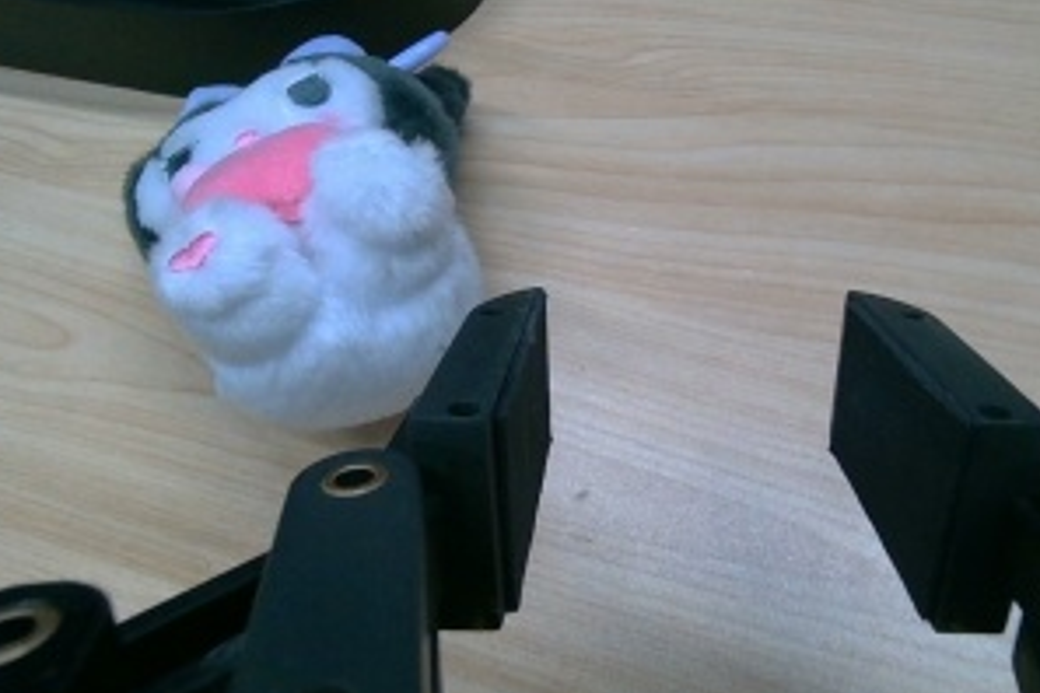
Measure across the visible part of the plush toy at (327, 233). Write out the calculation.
True size ≈ 4.9 cm
Endpoints: (146, 254), (459, 219)
Size in the image = √((459 − 146)² + (254 − 219)²) = 315 px
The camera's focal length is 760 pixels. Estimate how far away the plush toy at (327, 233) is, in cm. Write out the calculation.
Distance from the camera = focal length × true size / size in the image = 760 × 4.9 / 315 = 11.8 cm
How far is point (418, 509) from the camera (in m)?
0.067
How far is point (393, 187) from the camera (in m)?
0.124
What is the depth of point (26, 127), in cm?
23.9
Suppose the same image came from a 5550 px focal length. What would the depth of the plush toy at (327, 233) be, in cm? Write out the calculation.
Distance from the camera = focal length × true size / size in the image = 5550 × 4.9 / 315 = 86.3 cm
